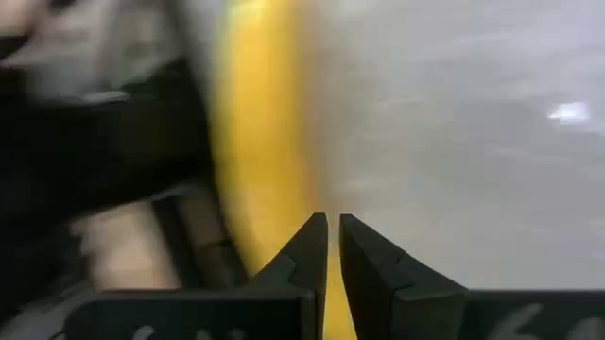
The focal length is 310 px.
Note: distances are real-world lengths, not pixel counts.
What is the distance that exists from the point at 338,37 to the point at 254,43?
39 millimetres

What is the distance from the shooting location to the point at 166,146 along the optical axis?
154 mm

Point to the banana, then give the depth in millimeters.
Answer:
[265,142], 151 millimeters

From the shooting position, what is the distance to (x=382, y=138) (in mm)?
136

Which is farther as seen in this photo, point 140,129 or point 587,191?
point 140,129

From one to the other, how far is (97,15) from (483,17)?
0.589ft

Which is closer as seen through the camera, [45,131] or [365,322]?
[365,322]

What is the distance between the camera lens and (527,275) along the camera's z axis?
127mm

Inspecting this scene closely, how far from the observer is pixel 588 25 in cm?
10.0

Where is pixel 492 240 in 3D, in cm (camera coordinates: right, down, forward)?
(8.0, 2.9, 12.9)

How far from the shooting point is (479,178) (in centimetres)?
12.5

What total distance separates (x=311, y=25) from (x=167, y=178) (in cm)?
10.7

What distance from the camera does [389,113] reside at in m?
0.132

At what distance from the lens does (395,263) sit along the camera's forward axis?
2.68 inches

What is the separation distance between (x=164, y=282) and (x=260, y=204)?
9.9 cm

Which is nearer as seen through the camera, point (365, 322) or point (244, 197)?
point (365, 322)

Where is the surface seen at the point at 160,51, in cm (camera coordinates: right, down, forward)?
(-7.5, -6.3, 15.7)

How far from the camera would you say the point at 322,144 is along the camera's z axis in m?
0.148
